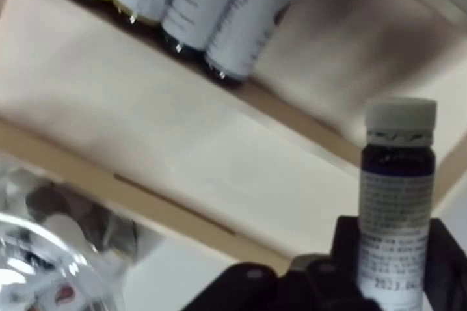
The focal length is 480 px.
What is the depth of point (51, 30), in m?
0.241
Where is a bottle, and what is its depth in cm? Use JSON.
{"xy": [393, 219], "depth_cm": 15.1}
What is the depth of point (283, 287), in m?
0.123
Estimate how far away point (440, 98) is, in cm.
26.5
